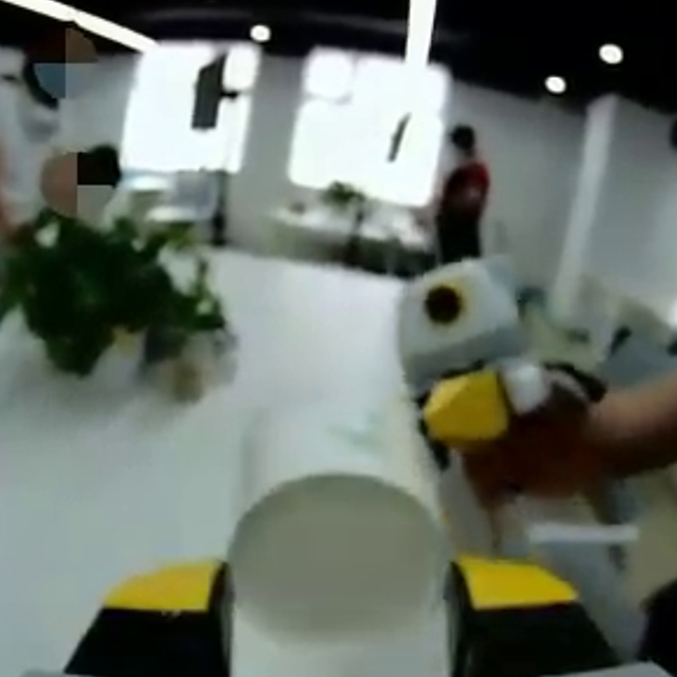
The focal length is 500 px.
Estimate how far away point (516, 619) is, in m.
0.079
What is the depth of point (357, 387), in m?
0.984
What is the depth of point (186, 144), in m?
4.921
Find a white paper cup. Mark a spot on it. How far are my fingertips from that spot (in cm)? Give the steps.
Where the fingertips would meet: at (315, 543), depth ≈ 12.4 cm
White paper cup: at (338, 554), depth ≈ 11.2 cm
Ahead = object depth - fingertip depth = 11.2 - 12.4 = -1.2 cm
Right of the fingertips ≈ 0.6 cm
Down from the fingertips ≈ -0.2 cm
Straight-line distance = √(ahead² + right² + down²) = √((-1.2)² + 0.6² + (-0.2)²) = 1.4 cm
